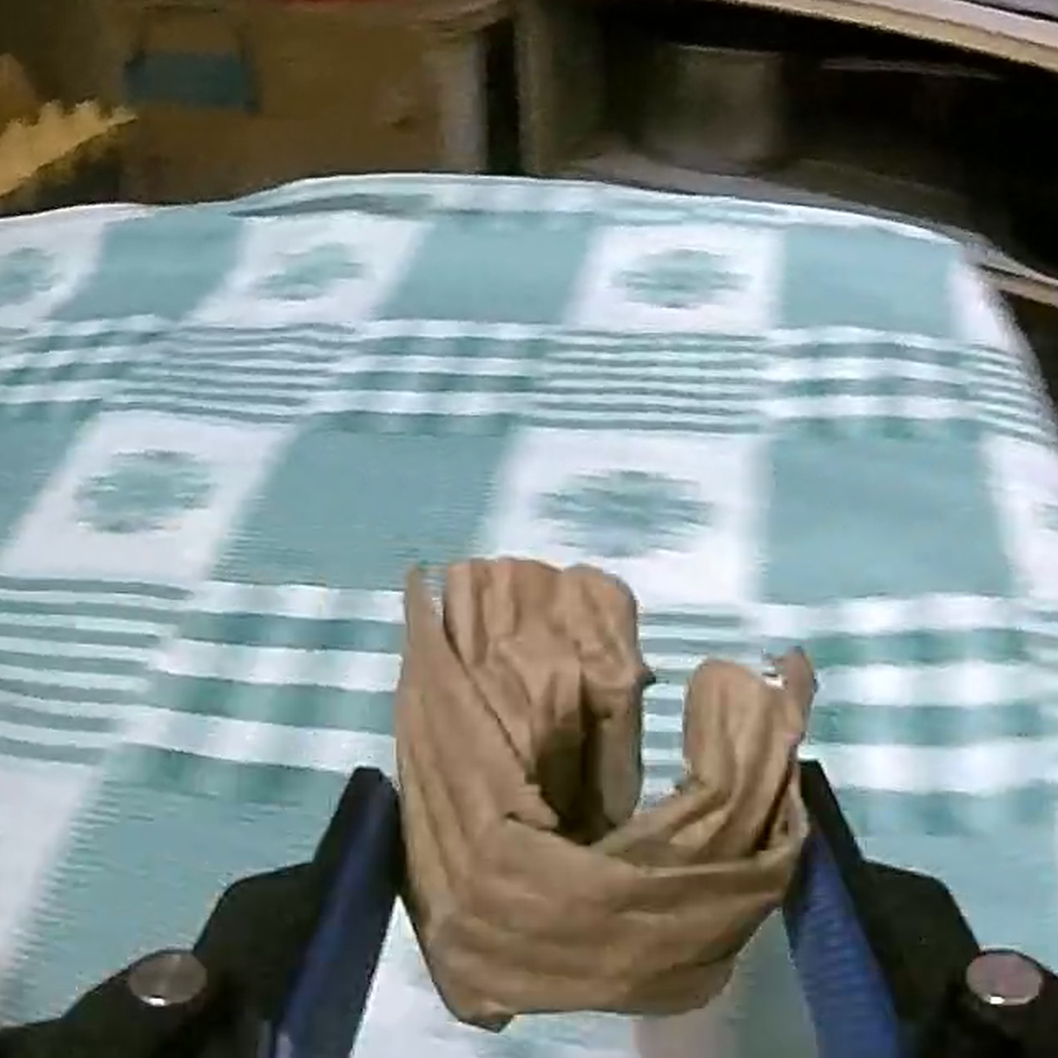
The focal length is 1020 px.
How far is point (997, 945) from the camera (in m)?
0.198
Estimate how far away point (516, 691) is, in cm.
11.0
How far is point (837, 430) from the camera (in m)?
0.341
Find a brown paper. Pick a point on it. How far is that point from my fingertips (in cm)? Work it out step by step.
Where the fingertips would meet: pixel (589, 801), depth ≈ 12.9 cm
Brown paper: pixel (554, 894), depth ≈ 9.2 cm
Ahead = object depth − fingertip depth = 9.2 − 12.9 = -3.7 cm
Right of the fingertips ≈ -0.4 cm
Down from the fingertips ≈ -0.1 cm
Total distance = √(ahead² + right² + down²) = √((-3.7)² + (-0.4)² + (-0.1)²) = 3.7 cm
